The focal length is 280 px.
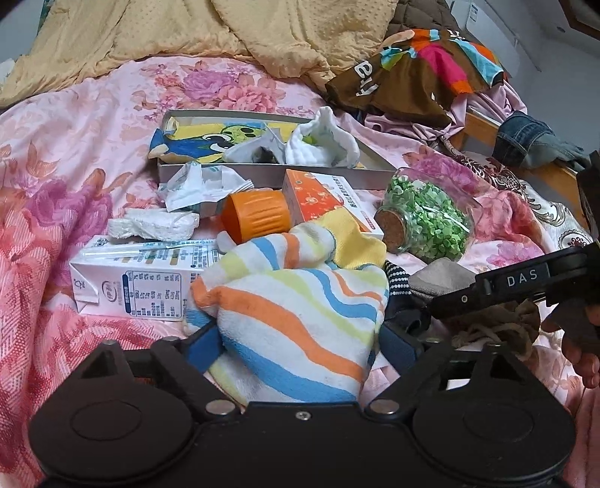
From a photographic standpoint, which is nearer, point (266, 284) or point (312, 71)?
point (266, 284)

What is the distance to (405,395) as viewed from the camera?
2.52 inches

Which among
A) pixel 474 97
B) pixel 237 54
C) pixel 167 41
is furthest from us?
pixel 237 54

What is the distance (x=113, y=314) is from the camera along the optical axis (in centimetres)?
14.4

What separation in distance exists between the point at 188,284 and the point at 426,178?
34.1 cm

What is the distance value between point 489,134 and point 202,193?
2.146 feet

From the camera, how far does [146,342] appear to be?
13.2 centimetres

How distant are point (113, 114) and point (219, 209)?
13.92 inches

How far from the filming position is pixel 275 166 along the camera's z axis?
0.32 metres

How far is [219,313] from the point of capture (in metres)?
0.12

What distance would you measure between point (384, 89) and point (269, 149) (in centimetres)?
44.0

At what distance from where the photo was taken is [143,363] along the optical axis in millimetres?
81

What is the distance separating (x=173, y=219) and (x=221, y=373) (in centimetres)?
11.3

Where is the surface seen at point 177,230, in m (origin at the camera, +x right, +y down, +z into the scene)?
(-0.084, -0.019, 0.174)

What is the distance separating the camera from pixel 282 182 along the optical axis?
339 mm

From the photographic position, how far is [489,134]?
1.683ft

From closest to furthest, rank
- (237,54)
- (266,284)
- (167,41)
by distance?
(266,284), (167,41), (237,54)

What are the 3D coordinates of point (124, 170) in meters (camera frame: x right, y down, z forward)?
(-0.205, -0.101, 0.263)

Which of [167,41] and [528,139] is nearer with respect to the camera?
[528,139]

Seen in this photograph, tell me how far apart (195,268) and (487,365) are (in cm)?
15.1

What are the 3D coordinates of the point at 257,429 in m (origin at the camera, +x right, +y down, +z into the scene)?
(-0.010, 0.037, 0.053)

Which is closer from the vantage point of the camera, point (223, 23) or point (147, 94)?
point (147, 94)

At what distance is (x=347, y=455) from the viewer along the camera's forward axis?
0.149ft
